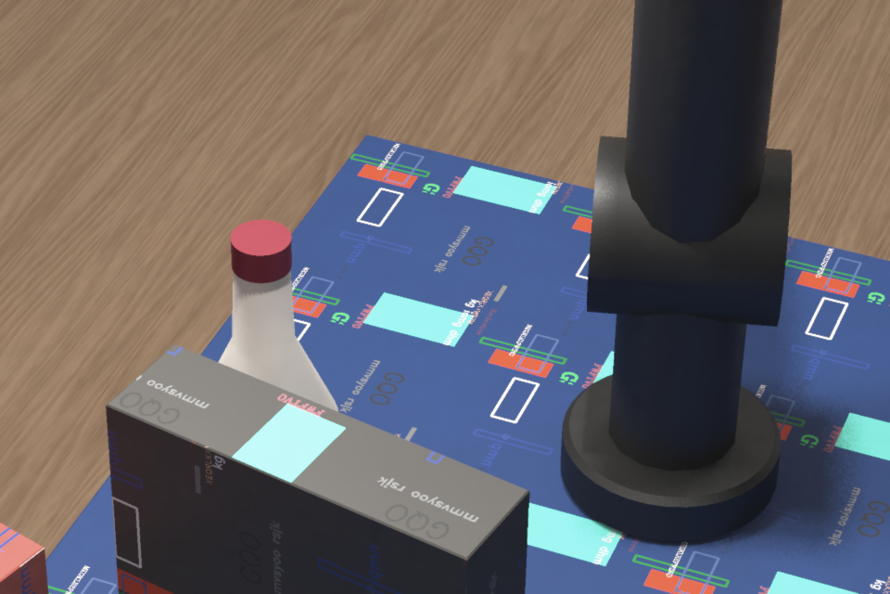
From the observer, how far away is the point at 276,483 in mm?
1326

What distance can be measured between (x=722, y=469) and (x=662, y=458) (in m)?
0.037

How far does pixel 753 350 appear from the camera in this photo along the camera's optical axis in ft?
6.110

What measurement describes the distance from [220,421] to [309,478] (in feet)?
0.190

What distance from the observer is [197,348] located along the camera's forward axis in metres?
2.852

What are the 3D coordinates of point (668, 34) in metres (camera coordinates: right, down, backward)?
(0.115, -0.134, -1.496)

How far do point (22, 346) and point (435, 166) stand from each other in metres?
0.935

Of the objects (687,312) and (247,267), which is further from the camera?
(687,312)

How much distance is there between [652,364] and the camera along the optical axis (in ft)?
5.483

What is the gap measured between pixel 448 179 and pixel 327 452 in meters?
0.687

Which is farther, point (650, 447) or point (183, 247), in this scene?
point (183, 247)

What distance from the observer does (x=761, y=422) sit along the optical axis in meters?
1.750

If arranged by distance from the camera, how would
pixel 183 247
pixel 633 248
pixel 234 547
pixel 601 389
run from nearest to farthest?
pixel 234 547 → pixel 633 248 → pixel 601 389 → pixel 183 247

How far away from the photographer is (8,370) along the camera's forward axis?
9.251 feet

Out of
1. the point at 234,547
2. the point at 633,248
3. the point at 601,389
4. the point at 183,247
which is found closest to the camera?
the point at 234,547

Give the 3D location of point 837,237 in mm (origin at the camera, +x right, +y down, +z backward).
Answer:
(405, -62, -3018)

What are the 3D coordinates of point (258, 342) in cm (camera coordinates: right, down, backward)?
(-9.3, 2.2, -146.1)

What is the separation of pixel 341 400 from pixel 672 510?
0.237m

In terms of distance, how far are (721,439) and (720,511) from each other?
0.140 feet

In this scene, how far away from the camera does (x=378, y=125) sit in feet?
10.386

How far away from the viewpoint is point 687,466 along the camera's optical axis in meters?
1.713

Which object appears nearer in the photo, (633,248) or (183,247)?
(633,248)

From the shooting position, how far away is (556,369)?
184.3cm
